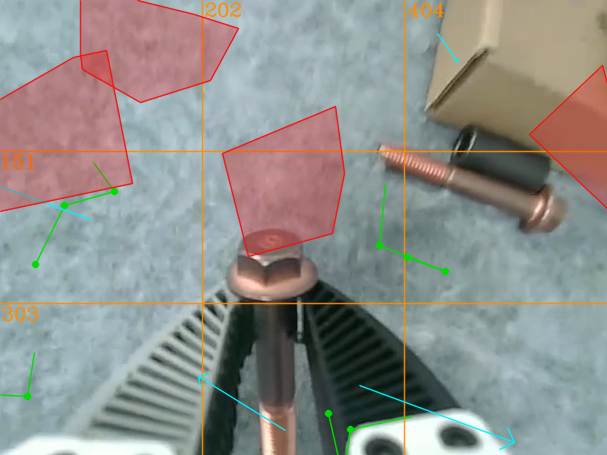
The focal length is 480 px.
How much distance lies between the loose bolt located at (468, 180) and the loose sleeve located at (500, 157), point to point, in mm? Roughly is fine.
Around 14 millimetres.
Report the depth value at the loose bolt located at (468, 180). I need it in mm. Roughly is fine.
Looks like 184 millimetres.
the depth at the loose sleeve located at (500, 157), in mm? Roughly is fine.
Around 181 millimetres.
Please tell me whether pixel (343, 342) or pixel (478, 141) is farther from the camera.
Pixel (478, 141) is the farther one.
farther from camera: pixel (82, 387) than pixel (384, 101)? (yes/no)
no
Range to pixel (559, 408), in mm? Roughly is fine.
Roughly 167 millimetres.
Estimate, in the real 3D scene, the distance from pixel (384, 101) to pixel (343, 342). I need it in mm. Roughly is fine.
126 millimetres or so.
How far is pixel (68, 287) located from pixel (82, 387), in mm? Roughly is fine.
Straight line: 31 millimetres.
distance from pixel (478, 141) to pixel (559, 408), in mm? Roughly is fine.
roughly 100 millimetres
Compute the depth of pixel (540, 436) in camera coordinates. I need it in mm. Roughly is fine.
Looks like 161 millimetres.
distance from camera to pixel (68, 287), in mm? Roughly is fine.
The camera is 154 millimetres from pixel (68, 287).
